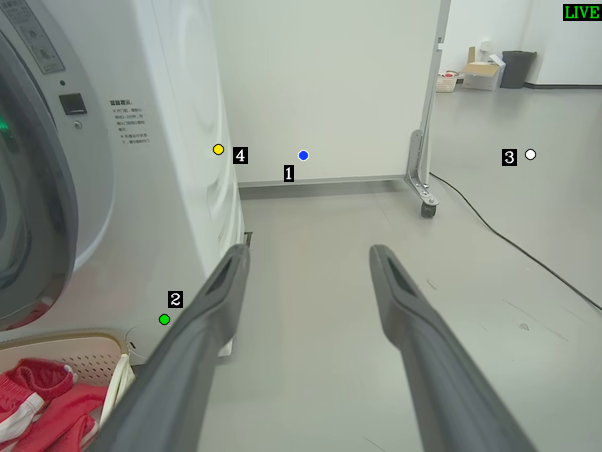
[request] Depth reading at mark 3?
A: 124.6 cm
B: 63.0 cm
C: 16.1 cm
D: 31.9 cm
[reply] A
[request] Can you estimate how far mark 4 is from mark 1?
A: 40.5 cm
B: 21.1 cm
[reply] A
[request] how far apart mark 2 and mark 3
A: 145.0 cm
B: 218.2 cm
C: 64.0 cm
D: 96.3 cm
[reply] A
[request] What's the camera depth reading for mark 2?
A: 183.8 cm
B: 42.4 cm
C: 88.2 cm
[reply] B
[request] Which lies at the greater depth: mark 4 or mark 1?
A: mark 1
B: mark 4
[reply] A
